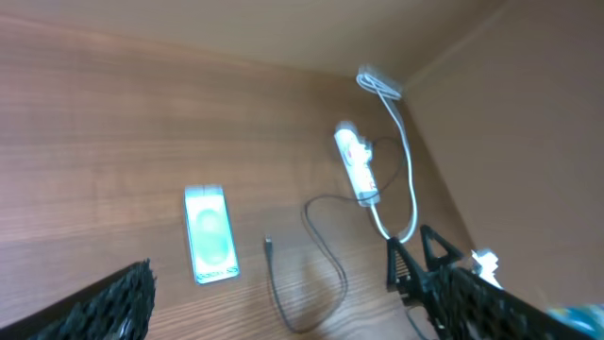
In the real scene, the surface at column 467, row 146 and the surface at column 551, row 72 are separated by 27.2 centimeters, point to point.
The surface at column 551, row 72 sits 74.7 centimeters from the camera.
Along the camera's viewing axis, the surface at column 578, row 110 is 71.2 centimeters out.
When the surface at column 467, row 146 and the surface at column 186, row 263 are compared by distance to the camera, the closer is the surface at column 186, row 263.
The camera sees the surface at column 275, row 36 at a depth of 71.9 centimeters.
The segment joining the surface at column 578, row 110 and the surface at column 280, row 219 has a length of 74.0 centimeters.
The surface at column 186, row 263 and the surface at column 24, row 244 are 19.8 centimeters apart.
